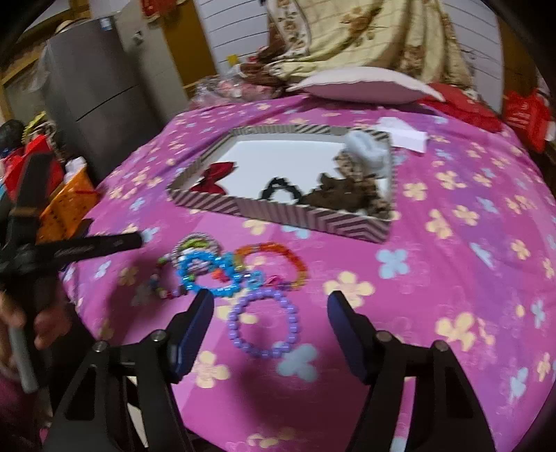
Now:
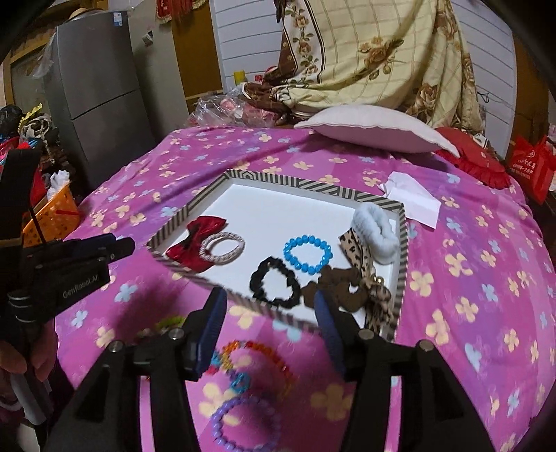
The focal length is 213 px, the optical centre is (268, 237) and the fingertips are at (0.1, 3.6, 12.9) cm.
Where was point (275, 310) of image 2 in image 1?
[282, 205]
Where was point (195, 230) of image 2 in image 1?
[209, 173]
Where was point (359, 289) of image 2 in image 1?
[354, 191]
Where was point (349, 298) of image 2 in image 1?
[346, 196]
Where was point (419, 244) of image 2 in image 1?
[409, 164]
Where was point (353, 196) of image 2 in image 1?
[344, 132]
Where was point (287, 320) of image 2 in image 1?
[293, 212]
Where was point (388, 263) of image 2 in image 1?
[381, 176]
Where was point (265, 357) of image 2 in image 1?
[278, 254]
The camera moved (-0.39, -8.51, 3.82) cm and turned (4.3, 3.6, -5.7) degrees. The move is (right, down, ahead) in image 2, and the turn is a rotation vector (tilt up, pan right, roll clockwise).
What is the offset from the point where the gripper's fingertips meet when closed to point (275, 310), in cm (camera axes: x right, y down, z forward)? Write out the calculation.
Match in image 1: (282, 205)
Lens distortion: small
With the camera's turn undone = (282, 205) rotated by (-4.3, -3.6, 5.7) degrees = (271, 222)
Parallax in y = 222 - 310 = -88 px
Pixels from centre = 222 - 237 = -15 px
Depth = (focal length * move down - pixels from centre * move ahead) / parallax = (213 * (-8.51) - (-15) * 3.82) / (-88) = (-1812.63 - (-57.3)) / (-88) = -1755.33 / (-88) = 19.9 cm
Right of the camera ~ 0.7 cm
Down from the camera ~ 7.1 cm
Offset = (right, down, depth) - fingertips = (0.7, 7.1, 19.9) - (0.1, 3.6, 12.9) = (0.6, 3.5, 7.0) cm
Between the fingers? no
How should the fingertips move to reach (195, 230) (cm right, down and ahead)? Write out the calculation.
Match in image 1: (209, 173)
Lens distortion: too large to triangulate
Estimated depth ~ 30.8 cm
Right of the camera ~ -11.0 cm
Down from the camera ~ -1.1 cm
Offset = (right, down, depth) - fingertips = (-11.0, -1.1, 30.8) - (0.1, 3.6, 12.9) = (-11.1, -4.7, 17.9) cm
Between the fingers? no
